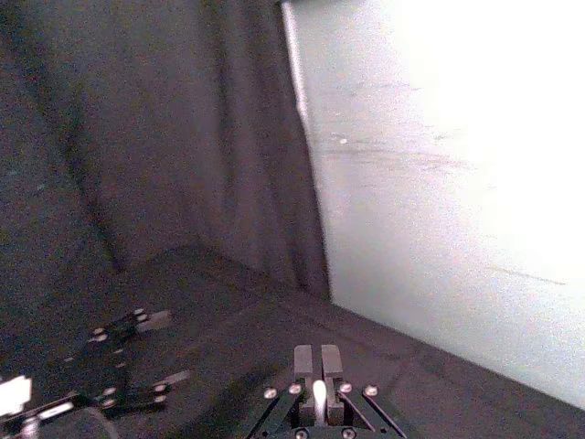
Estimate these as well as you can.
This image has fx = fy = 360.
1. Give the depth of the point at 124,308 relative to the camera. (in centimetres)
64.7
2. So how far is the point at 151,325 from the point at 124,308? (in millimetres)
304
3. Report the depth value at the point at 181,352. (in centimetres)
51.6
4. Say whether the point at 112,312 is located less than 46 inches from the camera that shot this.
yes
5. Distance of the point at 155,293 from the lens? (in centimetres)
67.6
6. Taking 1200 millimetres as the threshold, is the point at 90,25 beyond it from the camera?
no
